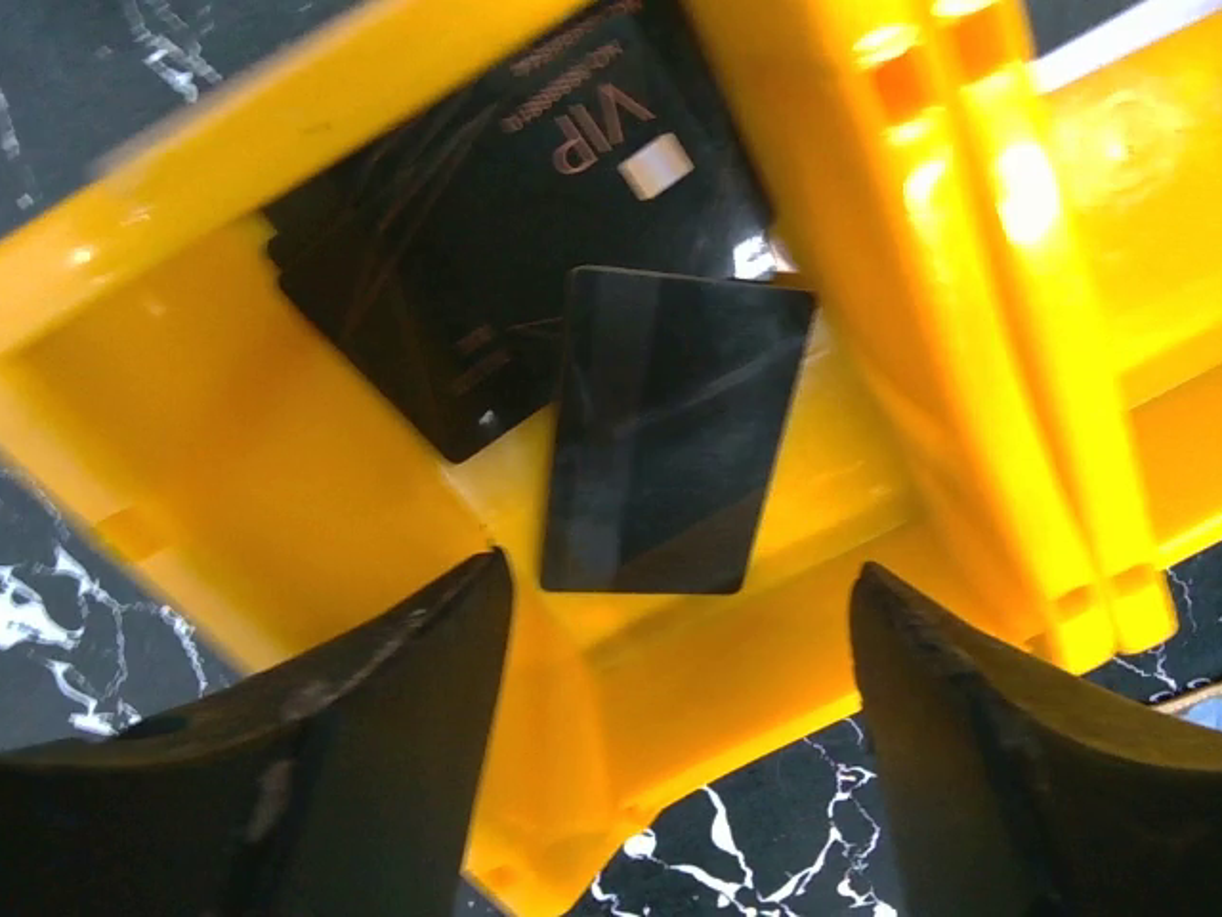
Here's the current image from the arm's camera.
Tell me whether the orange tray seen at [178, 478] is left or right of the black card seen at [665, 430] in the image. left
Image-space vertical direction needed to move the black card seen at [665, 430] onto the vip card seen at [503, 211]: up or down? up
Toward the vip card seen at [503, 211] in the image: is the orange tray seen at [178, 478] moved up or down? up
